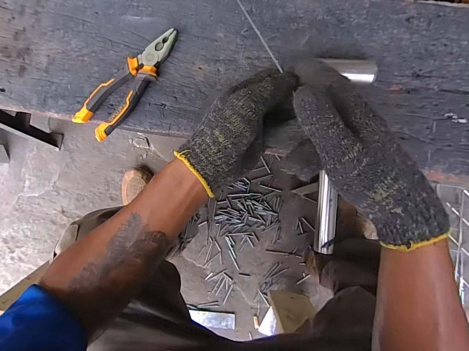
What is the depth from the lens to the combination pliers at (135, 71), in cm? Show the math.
Edges: (177, 37), (94, 132)
Real size across the line of sight ≈ 18.8 cm
Size in pixels = sqrt((177 - 94)^2 + (132 - 37)^2) = 126 px
Focal length ≈ 270 px
Distance = focal length * real size / size in pixels = 270 * 18.8 / 126 = 40.3 cm
